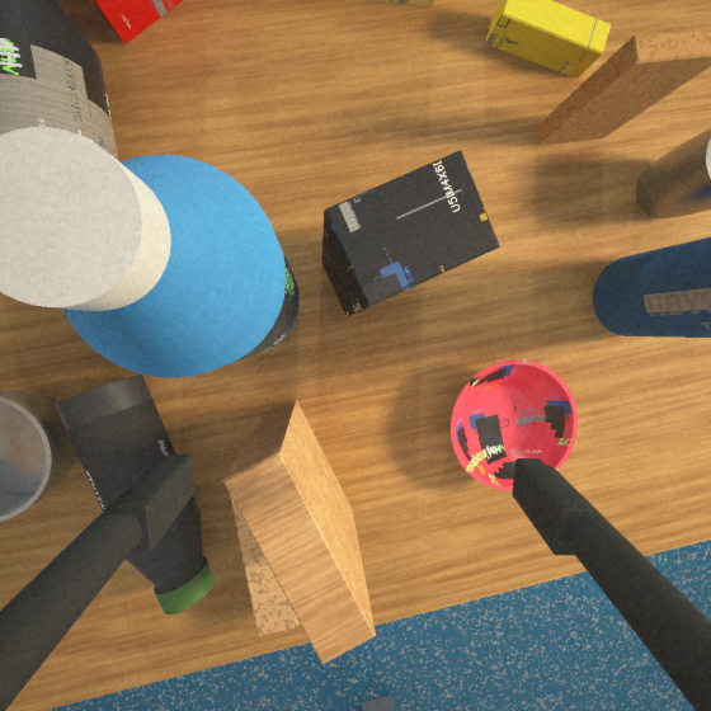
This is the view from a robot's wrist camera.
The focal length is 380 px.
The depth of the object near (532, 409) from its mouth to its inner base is 1.8 centimetres.
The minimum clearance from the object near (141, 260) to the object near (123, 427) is 3.6 centimetres.
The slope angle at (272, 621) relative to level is 0°.
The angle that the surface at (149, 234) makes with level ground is 90°.
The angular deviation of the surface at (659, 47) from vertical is 90°.
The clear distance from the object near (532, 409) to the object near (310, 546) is 7.4 centimetres.
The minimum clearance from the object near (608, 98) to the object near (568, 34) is 2.7 centimetres.
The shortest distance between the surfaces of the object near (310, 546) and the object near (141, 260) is 3.6 centimetres.
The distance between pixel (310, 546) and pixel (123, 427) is 12.2 centimetres.
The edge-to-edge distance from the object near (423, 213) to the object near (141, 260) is 1.9 centimetres.
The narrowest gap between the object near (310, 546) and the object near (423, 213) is 6.1 centimetres.
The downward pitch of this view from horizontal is 83°.
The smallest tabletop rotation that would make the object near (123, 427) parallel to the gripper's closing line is 70°.
